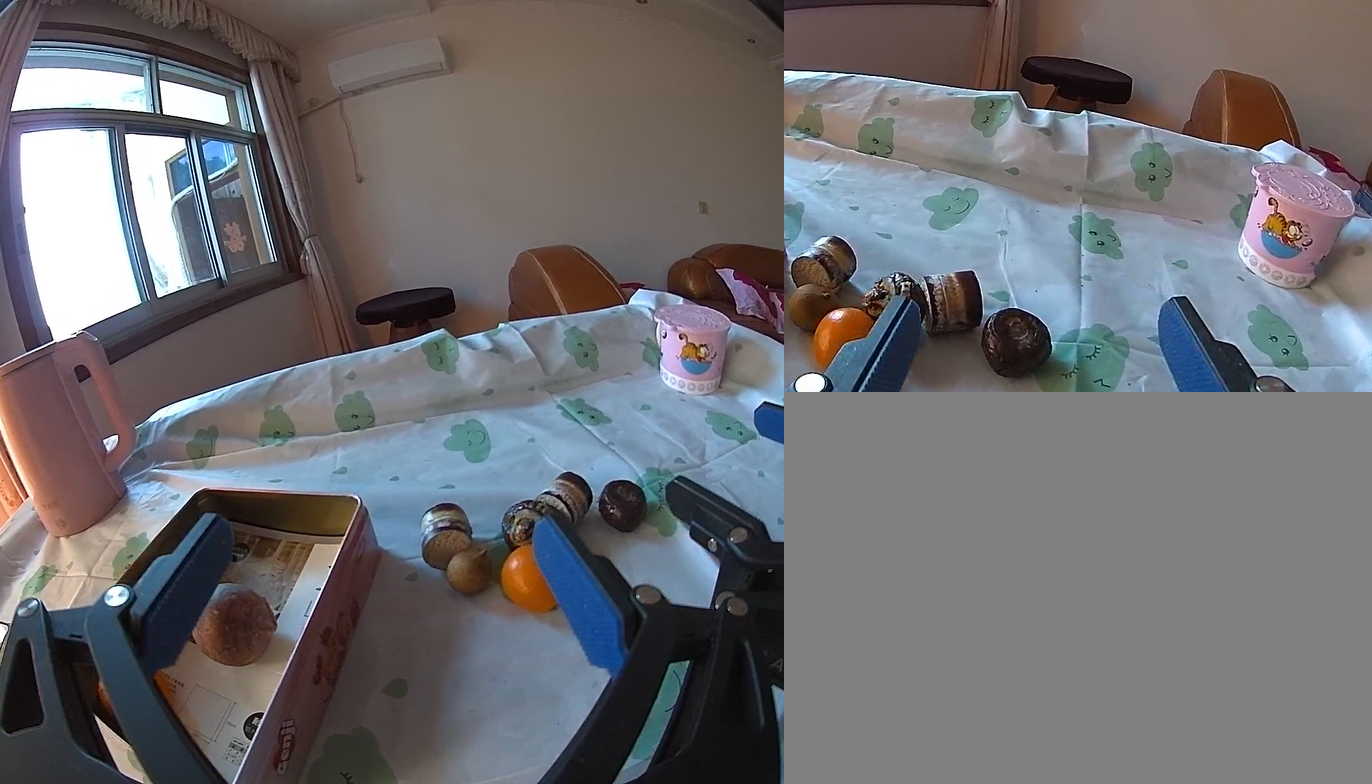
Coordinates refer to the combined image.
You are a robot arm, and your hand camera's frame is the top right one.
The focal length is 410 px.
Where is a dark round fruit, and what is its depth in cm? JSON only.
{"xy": [1016, 342], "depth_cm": 19.8}
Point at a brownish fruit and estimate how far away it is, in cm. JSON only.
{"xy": [809, 305], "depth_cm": 18.9}
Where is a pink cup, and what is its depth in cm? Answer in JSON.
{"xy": [1293, 230], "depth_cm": 28.5}
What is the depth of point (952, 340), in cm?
21.4
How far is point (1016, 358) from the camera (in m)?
0.19
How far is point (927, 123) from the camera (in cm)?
41.2
